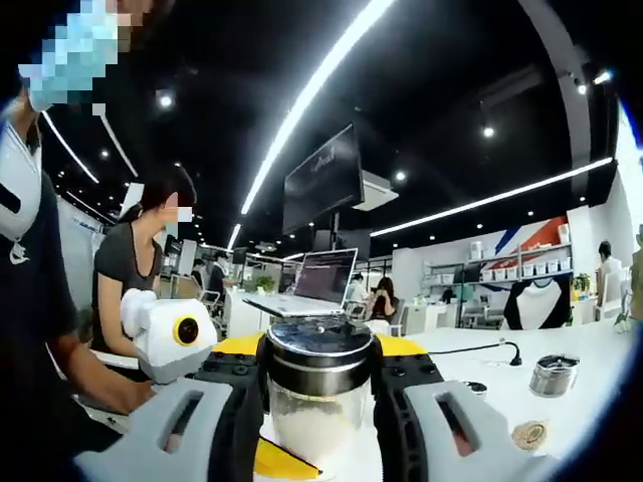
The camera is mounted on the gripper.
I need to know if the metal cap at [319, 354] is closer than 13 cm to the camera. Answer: Yep
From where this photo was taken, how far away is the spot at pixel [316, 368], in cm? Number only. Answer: 8.0
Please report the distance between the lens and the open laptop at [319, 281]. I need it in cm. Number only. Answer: 88.8
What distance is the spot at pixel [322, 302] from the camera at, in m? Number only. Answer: 0.813
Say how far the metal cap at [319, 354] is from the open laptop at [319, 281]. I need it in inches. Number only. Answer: 32.1
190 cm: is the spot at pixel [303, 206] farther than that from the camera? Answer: Nope
